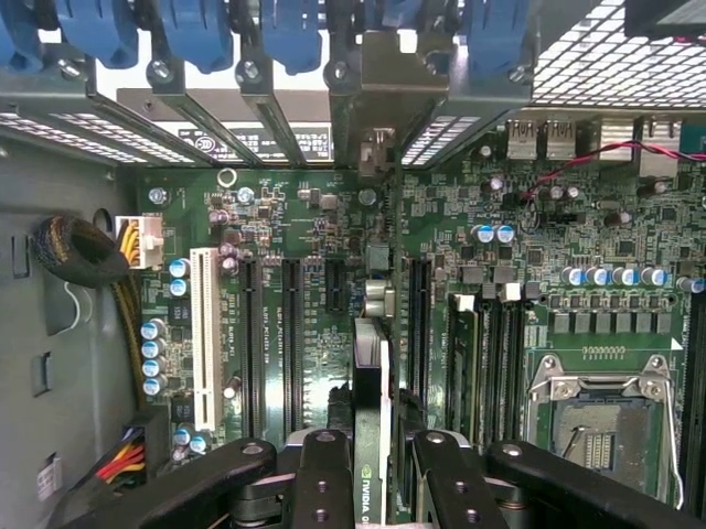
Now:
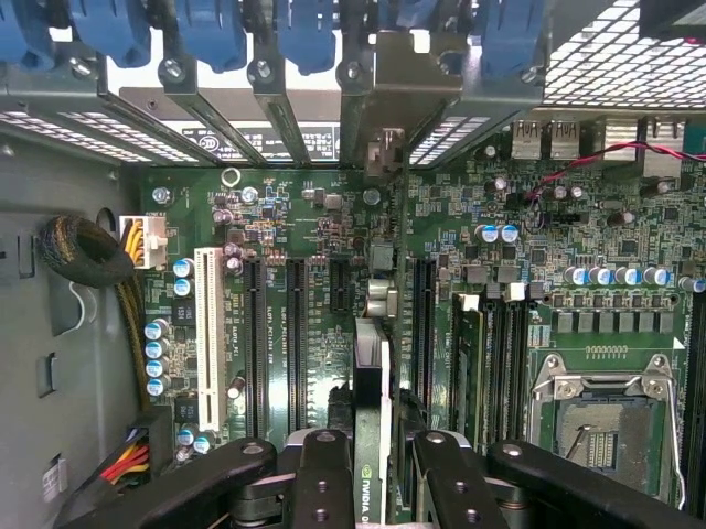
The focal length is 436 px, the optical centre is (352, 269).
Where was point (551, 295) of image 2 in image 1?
[547, 296]
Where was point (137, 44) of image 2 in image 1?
[124, 46]
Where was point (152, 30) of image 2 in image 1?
[140, 31]
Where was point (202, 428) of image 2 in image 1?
[198, 427]
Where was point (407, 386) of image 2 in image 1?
[405, 386]
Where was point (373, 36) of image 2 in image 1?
[359, 37]
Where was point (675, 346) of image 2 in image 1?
[673, 347]
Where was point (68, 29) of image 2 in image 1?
[57, 30]
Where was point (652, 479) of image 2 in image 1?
[650, 481]
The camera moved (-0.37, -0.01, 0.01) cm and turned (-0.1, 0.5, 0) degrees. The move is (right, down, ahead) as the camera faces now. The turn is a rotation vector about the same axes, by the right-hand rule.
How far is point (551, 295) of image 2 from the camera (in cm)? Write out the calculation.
Match in image 1: (547, 296)
Lens distortion: small
With the camera's turn undone = (547, 296) rotated by (0.1, -0.5, 0) degrees = (542, 295)
Shift in x = 542 - 551 = -9 px, too small to triangulate
Depth ≈ 21.6 cm
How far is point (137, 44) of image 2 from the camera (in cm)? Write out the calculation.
Match in image 1: (124, 46)
Lens distortion: small
With the camera's turn undone = (124, 46) rotated by (0.1, -0.5, 0) degrees = (119, 44)
Shift in x = 119 - 137 = -18 px
Pixels from centre = 119 - 352 = -233 px
Depth = (focal length · move right - pixels from centre · move ahead) / shift = (436 · (-0.37) - (-233) · 0.01) / (-18) = (-161.32 - (-2.33)) / (-18) = -158.99 / (-18) = 8.8 cm
